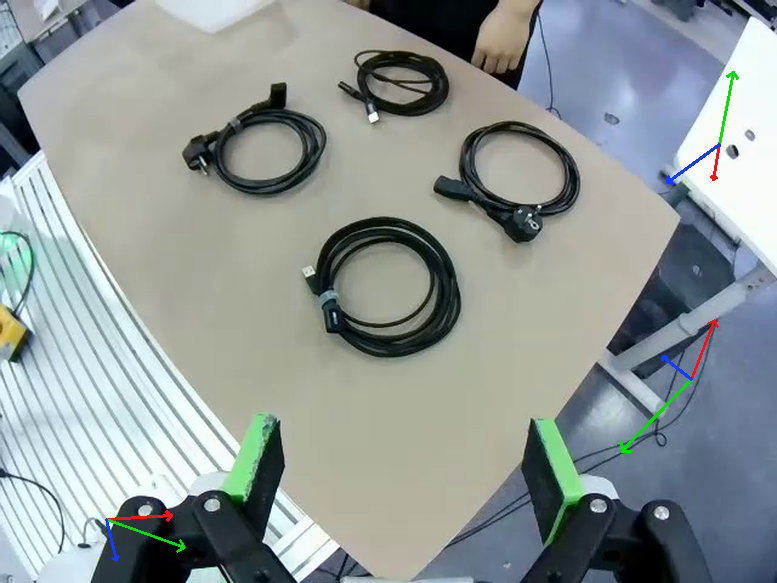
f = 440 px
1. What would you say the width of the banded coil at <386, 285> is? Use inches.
Just about 5.9 inches.
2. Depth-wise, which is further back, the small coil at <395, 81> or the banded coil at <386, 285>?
I think the small coil.
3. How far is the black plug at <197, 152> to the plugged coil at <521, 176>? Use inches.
About 16.7 inches, straight-line.
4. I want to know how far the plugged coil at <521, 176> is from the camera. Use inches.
Estimated at 21.1 inches.
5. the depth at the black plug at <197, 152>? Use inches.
It's 20.2 inches away.
